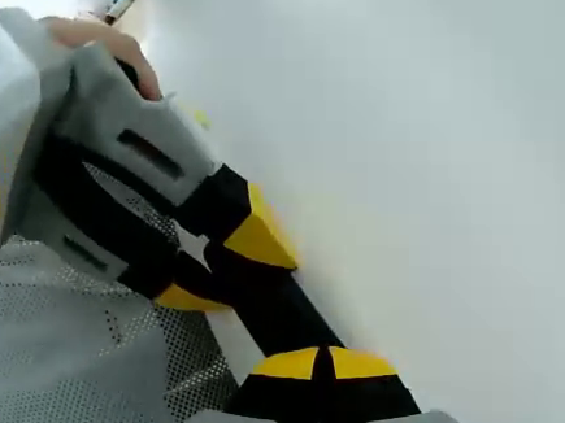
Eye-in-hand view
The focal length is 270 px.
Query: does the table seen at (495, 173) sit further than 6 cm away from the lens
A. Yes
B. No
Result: A
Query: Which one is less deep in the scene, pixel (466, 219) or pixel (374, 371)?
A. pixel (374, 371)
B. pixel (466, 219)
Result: A
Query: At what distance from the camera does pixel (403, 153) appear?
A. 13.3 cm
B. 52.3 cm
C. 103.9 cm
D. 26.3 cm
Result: A
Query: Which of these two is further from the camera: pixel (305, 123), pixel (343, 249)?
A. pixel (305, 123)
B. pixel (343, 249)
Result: A
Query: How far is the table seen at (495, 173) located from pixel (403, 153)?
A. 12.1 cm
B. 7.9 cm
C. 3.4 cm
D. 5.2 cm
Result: D
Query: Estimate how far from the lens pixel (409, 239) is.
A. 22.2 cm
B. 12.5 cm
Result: B
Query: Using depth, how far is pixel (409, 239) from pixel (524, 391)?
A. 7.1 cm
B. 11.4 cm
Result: B
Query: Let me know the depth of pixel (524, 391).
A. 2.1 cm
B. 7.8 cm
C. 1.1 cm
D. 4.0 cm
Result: B
